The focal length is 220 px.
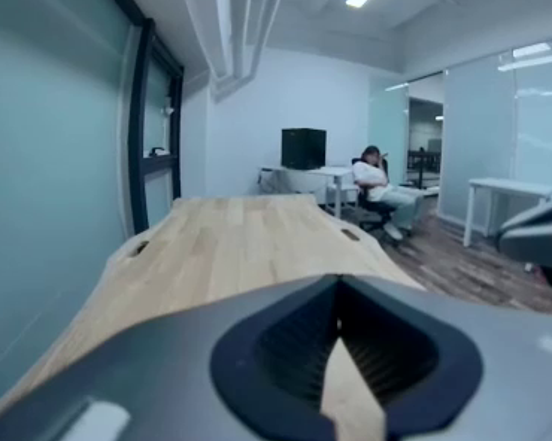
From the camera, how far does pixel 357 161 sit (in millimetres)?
2654

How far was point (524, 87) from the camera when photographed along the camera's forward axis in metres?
1.271

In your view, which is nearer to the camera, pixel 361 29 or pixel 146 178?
pixel 146 178

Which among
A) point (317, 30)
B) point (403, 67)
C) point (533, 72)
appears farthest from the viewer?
point (403, 67)

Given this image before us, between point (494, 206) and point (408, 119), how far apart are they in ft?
7.747

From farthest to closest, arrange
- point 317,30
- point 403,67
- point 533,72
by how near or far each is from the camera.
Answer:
point 403,67 → point 317,30 → point 533,72

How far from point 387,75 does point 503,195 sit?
3031mm

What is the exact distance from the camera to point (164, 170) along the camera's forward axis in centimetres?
210.0

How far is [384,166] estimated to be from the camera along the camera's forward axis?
2.615 meters

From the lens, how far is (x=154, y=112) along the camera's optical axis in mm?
1700

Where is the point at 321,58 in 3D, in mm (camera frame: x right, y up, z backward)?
(650, 2674, -3064)

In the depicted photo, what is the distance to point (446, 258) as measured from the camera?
1.873 m

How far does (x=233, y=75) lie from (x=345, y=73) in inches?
74.91

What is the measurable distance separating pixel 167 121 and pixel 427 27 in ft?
14.450

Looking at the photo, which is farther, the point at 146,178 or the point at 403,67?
the point at 403,67

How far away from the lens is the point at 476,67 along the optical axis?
181.8 cm

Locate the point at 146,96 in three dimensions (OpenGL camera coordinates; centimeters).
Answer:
(-102.4, 86.7, -149.4)

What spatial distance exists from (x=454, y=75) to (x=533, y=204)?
2.279 m

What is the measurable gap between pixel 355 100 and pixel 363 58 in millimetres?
867

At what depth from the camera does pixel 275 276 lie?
55.3 cm

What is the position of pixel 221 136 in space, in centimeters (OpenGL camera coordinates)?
(-83.2, 119.0, -318.0)

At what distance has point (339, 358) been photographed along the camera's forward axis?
0.316m
